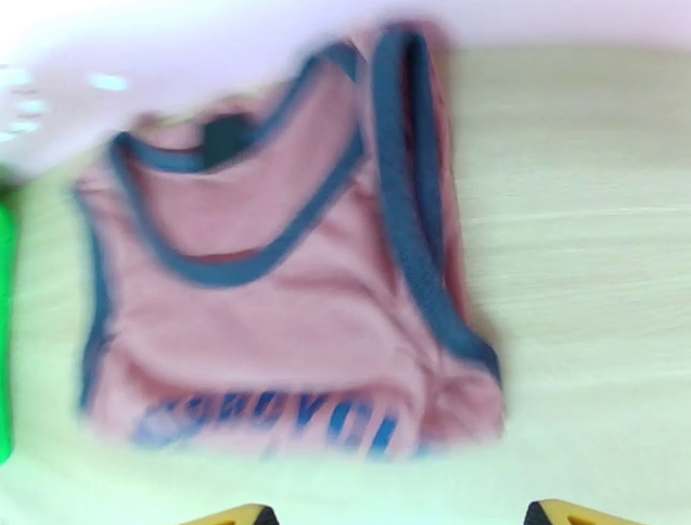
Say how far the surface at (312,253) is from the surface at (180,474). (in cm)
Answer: It's about 18.9 centimeters.
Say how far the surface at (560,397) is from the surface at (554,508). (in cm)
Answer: It's about 14.4 centimeters.
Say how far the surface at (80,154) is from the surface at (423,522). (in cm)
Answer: It's about 44.3 centimeters.
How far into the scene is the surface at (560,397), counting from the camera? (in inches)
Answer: Looks like 8.0 inches.
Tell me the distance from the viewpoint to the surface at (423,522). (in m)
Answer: The depth is 0.217 meters.
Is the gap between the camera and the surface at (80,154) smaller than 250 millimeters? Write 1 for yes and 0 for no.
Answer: 0
